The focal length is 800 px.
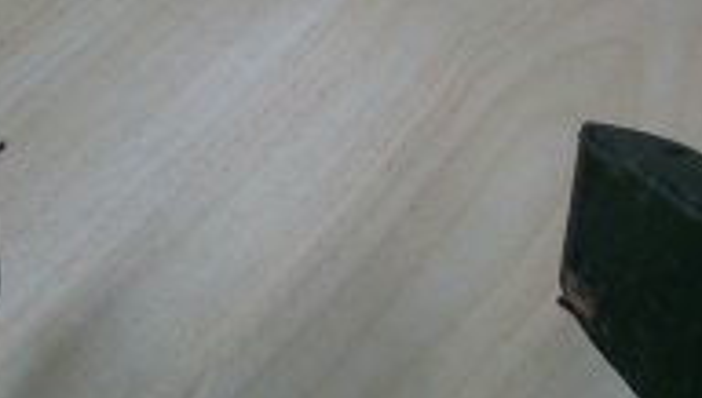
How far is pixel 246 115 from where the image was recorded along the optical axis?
142 millimetres

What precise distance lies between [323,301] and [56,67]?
64 mm

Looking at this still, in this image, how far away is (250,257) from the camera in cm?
13.1

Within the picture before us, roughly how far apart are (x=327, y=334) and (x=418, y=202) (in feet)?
0.09

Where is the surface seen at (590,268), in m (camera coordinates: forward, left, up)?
(0.098, -0.027, -0.008)

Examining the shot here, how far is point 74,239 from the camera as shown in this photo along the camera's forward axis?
0.413 feet

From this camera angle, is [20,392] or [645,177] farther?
[20,392]

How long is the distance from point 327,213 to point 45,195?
48mm

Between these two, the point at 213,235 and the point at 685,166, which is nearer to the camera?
the point at 685,166

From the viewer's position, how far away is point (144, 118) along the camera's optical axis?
0.451 ft

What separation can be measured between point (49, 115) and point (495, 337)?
84 millimetres

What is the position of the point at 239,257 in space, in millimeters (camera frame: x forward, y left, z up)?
(130, 19, -9)

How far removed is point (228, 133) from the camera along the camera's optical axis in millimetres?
139

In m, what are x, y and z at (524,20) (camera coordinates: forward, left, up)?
(0.163, -0.034, 0.036)

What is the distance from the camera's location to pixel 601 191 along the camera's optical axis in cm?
9.4

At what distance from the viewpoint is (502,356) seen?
132 mm

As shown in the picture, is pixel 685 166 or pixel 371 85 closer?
pixel 685 166

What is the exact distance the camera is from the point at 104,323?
0.12 metres

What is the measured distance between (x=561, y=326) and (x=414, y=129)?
0.04m

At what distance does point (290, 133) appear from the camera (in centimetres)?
14.2

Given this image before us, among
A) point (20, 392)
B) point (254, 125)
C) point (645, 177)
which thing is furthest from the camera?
point (254, 125)

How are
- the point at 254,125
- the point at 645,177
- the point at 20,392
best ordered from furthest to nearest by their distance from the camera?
the point at 254,125, the point at 20,392, the point at 645,177
